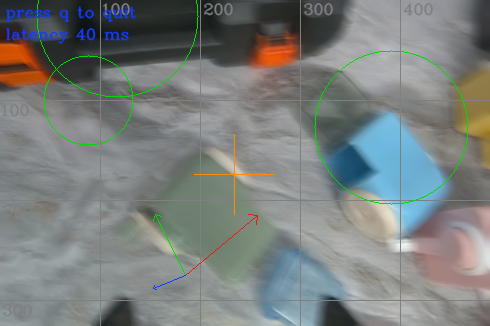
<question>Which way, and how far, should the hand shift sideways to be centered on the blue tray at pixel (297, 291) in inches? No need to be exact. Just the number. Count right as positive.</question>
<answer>2</answer>
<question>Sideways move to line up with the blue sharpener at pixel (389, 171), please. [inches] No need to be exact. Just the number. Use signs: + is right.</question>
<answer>5</answer>
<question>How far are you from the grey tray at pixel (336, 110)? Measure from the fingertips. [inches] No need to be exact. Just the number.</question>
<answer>10</answer>
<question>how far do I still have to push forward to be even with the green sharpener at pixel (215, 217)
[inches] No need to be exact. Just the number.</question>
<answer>4</answer>
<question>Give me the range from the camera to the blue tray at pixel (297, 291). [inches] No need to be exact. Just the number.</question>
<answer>9</answer>
